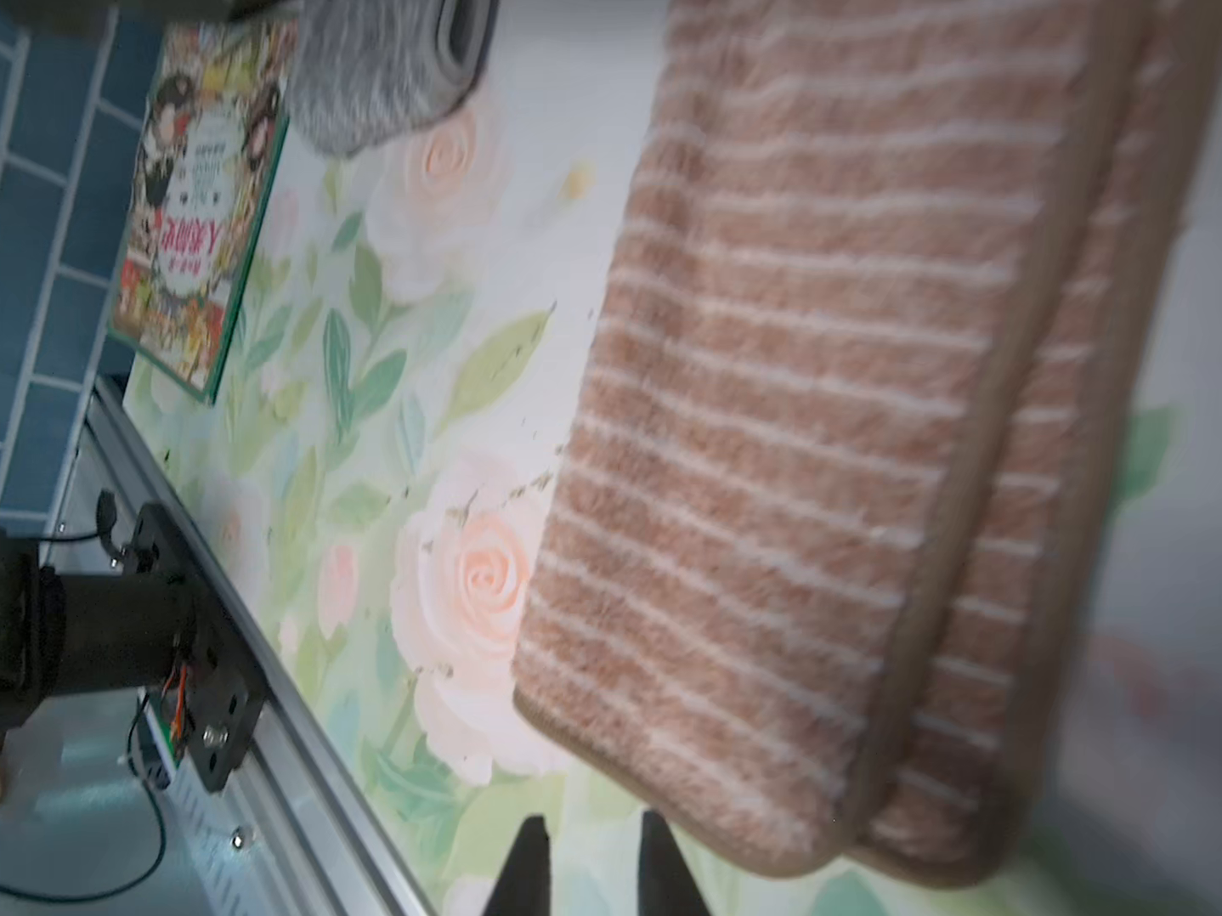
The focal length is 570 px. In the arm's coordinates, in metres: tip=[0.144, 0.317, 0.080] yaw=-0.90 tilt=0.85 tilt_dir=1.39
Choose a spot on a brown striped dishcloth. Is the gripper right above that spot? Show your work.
Brown striped dishcloth: pixel (817, 560)
Spot straight below the gripper: (739, 746)
Gap right in the image ≈ 0.022 m
Gap up in the image ≈ 0.045 m
Image right, in the arm's axes = (cos(yaw), sin(yaw)) = (cos(-0.90), sin(-0.90)) = (0.622, -0.783)
Image up, in the arm's axes = (-sin(yaw), cos(yaw)) = (0.783, 0.622)
Move = gap right × image right + gap up × image up = 0.022 × (0.622, -0.783) + 0.045 × (0.783, 0.622) = (0.049, 0.011) m
Goal = tip + move = (0.144, 0.317) + (0.049, 0.011) = (0.193, 0.328) m
Distance to move = √(0.049² + 0.011²) = 0.050 m
Lined up (within 0.02 m)? 0.050 ≥ 0.02, so no
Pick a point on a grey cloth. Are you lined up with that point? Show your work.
Grey cloth: pixel (392, 39)
Spot straight below the gripper: (739, 746)
Gap right in the image ≈ -0.136 m
Gap up in the image ≈ 0.255 m
Image right, in the arm's axes = (cos(yaw), sin(yaw)) = (cos(-0.90), sin(-0.90)) = (0.622, -0.783)
Image up, in the arm's axes = (-sin(yaw), cos(yaw)) = (0.783, 0.622)
Move = gap right × image right + gap up × image up = -0.136 × (0.622, -0.783) + 0.255 × (0.783, 0.622) = (0.115, 0.265) m
Goal = tip + move = (0.144, 0.317) + (0.115, 0.265) = (0.259, 0.582) m
Distance to move = √(0.115² + 0.265²) = 0.289 m
Lined up (within 0.02 m)? 0.289 ≥ 0.02, so no
